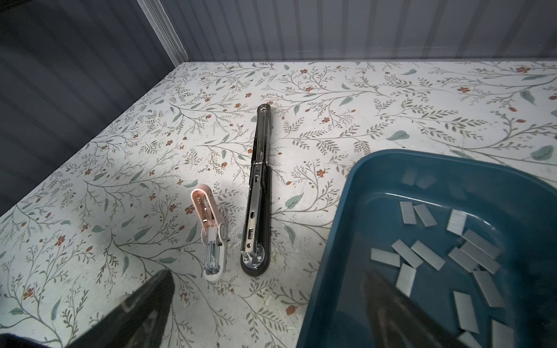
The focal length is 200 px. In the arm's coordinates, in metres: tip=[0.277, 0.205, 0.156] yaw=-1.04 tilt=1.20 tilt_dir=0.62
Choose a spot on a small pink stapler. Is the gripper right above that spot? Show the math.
Small pink stapler: at (215, 230)
Going straight down, the gripper lands at: (300, 318)
Error right in the image ~ -0.100 m
Error up in the image ~ 0.092 m
Image right, in the arm's axes = (cos(yaw), sin(yaw)) = (cos(-1.04), sin(-1.04)) = (0.506, -0.862)
Image up, in the arm's axes = (-sin(yaw), cos(yaw)) = (0.862, 0.506)
Move = error right * image right + error up * image up = -0.100 * (0.506, -0.862) + 0.092 * (0.862, 0.506) = (0.029, 0.133) m
New position = tip + move = (0.277, 0.205) + (0.029, 0.133) = (0.306, 0.338) m
Length of the move = sqrt(0.029**2 + 0.133**2) = 0.136 m
Lined up (within 0.02 m)? 0.136 >= 0.02, so no
